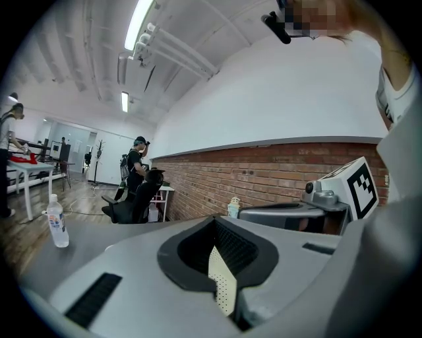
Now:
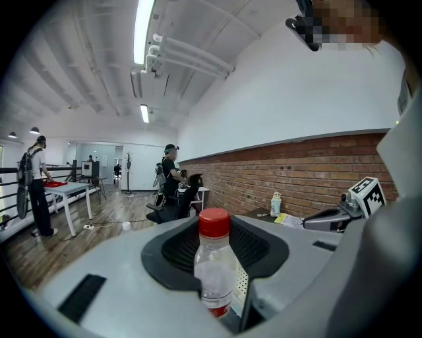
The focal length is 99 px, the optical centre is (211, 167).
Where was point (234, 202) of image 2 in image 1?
[195, 205]
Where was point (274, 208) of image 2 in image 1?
[231, 214]
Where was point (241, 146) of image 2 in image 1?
[206, 146]
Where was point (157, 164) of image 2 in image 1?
[123, 156]
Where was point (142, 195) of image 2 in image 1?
[108, 189]
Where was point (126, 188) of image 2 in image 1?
[93, 179]
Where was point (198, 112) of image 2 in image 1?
[177, 110]
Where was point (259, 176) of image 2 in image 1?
[221, 179]
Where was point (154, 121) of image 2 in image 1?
[134, 112]
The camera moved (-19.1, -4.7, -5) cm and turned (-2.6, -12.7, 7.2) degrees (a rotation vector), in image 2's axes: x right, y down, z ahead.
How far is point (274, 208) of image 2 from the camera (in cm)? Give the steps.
In image 1: (231, 214)
Lens distortion: too large to triangulate
Depth by eye ≈ 75.8 cm
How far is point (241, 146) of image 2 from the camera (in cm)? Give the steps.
In image 1: (206, 146)
Lens distortion: small
Without the rotation = (206, 146) rotated by (2.6, 12.7, -7.2) degrees = (225, 140)
Parallax in x = 225 − 241 = -16 px
Pixels from centre = 225 − 211 = 14 px
Depth = (focal length × move right − pixels from centre × move ahead) / parallax = (99 × (-19.1) − 14 × (-5)) / (-16) = (-1890.9 − (-70)) / (-16) = -1820.9 / (-16) = 113.8 cm
